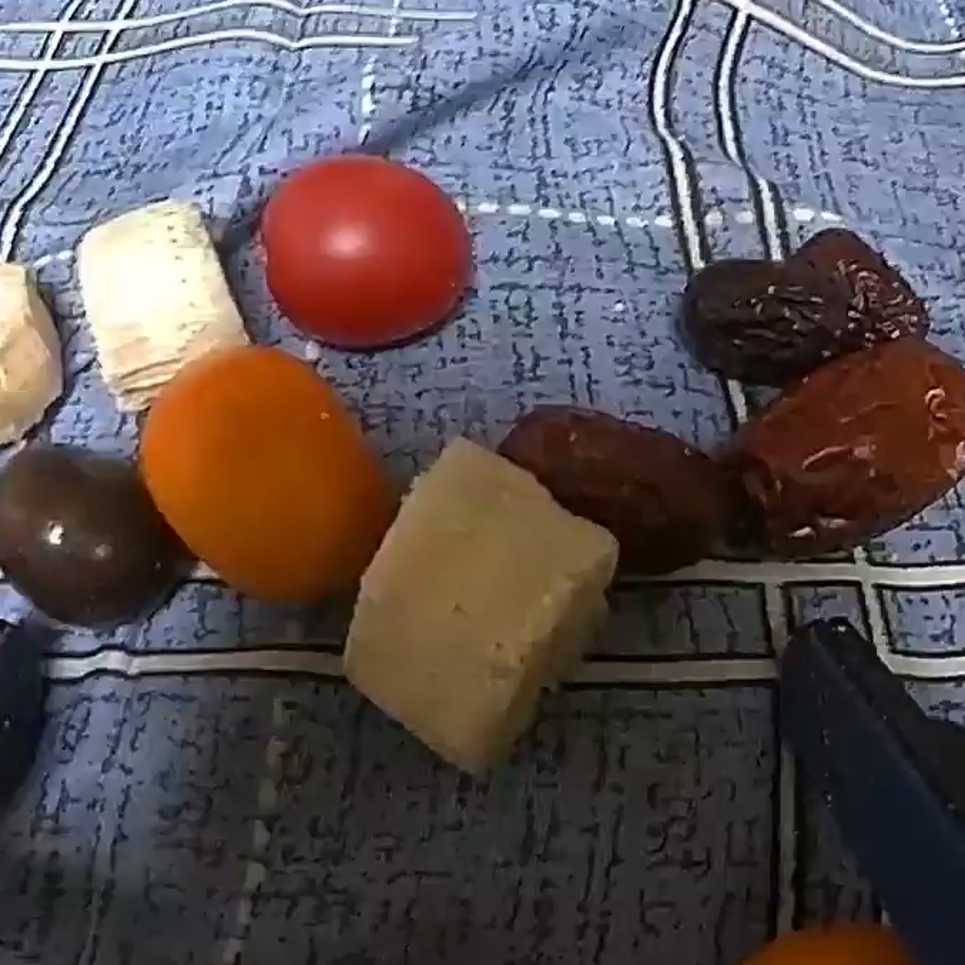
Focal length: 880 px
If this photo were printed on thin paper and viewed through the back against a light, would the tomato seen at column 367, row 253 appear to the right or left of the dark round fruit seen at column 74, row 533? left
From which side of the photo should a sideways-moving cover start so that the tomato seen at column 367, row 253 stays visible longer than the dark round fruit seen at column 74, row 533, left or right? left
